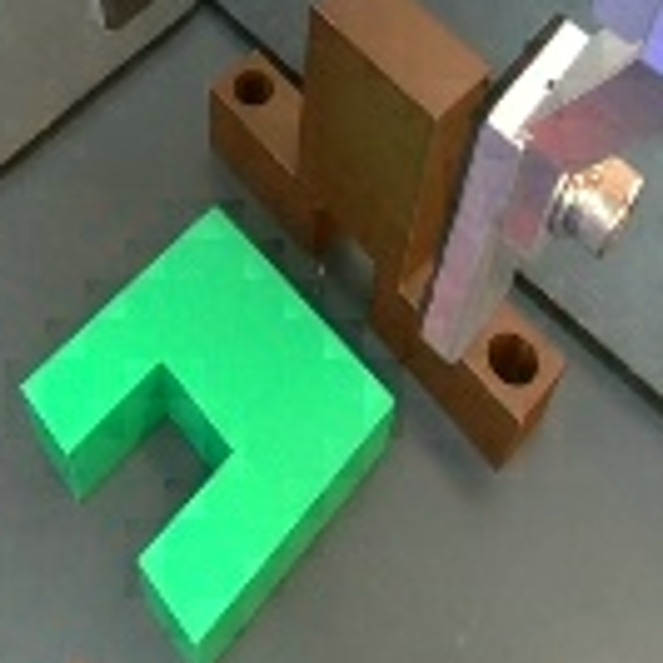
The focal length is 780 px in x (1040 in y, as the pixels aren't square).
The actual distance between point (x=396, y=296) and point (x=416, y=416) is close to 3.9 centimetres.
Of point (x=366, y=67) and point (x=560, y=381), the camera is farther from point (x=560, y=381).
The distance from the camera to point (x=635, y=236) comes out to 34.0 centimetres.
